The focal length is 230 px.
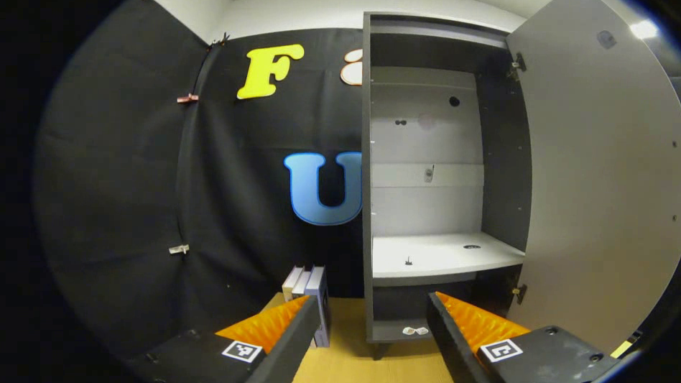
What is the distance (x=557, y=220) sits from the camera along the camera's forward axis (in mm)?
272

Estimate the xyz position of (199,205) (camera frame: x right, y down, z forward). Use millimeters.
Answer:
(-612, 67, 856)

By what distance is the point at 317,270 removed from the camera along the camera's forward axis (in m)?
0.628

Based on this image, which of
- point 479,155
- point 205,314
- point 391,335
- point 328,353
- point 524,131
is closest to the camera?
point 524,131

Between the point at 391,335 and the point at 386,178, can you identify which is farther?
the point at 386,178

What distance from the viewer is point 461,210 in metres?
0.643

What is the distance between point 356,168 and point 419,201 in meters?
0.283

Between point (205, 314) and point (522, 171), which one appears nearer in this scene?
point (522, 171)

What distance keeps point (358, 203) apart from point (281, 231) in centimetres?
32.4

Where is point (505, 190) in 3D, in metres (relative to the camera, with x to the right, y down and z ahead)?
(0.430, -0.003, 0.491)

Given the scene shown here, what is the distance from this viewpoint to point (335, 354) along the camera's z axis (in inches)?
19.62

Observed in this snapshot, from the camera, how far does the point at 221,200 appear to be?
0.873 m

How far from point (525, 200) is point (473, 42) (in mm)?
452

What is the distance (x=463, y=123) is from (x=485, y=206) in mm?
313

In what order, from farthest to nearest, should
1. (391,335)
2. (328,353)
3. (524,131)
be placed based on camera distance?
1. (328,353)
2. (391,335)
3. (524,131)

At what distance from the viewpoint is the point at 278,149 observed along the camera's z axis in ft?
2.810

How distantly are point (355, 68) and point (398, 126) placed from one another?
0.427 m

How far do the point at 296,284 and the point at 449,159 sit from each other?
1.961ft

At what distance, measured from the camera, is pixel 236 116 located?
85.8 cm

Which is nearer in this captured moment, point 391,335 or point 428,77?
point 391,335

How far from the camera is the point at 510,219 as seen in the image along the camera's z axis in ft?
1.510

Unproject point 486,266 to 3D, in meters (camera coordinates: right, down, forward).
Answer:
(0.291, 0.176, 0.374)

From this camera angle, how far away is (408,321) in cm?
48.0
